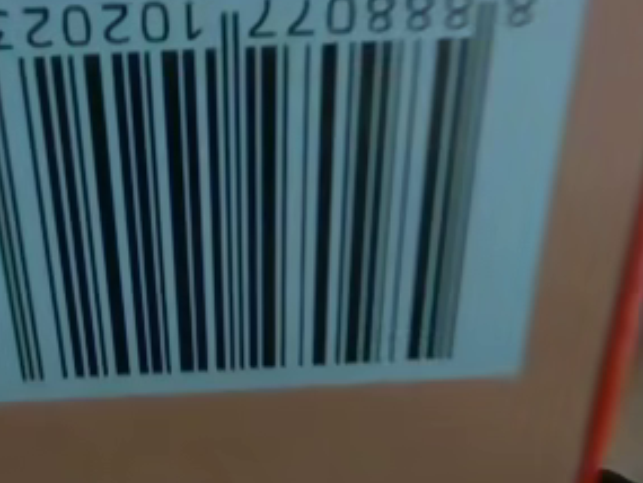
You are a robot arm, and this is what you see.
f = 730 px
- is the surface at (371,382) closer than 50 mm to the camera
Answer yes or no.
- No
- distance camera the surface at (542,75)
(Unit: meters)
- 0.067 m
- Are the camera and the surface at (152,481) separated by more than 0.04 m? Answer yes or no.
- Yes
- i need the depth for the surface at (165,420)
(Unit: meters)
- 0.073 m
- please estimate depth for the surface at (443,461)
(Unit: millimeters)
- 82 mm
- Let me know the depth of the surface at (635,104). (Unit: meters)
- 0.070 m
